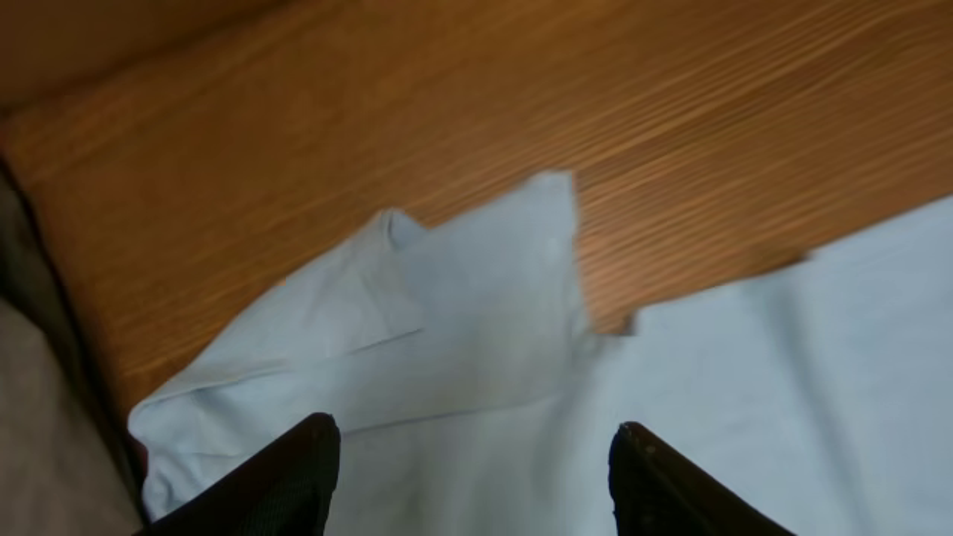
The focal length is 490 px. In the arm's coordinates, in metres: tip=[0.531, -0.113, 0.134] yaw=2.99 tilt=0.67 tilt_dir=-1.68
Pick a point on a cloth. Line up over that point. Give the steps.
Cloth: pixel (782, 371)
Spot straight below the gripper: (486, 400)
Error right in the picture ≈ 0.142 m
Error up in the picture ≈ 0.015 m
Picture right, in the arm's axes = (cos(yaw), sin(yaw)) = (cos(2.99), sin(2.99)) = (-0.989, 0.151)
Picture up, in the arm's axes = (-sin(yaw), cos(yaw)) = (-0.151, -0.989)
Move = error right * picture right + error up * picture up = 0.142 * (-0.989, 0.151) + 0.015 * (-0.151, -0.989) = (-0.143, 0.007) m
Goal = tip + move = (0.531, -0.113) + (-0.143, 0.007) = (0.388, -0.106) m
Length of the move = sqrt((-0.143)^2 + 0.007^2) = 0.143 m
Lined up before the move (within 0.02 m)? 0.143 >= 0.02, so no
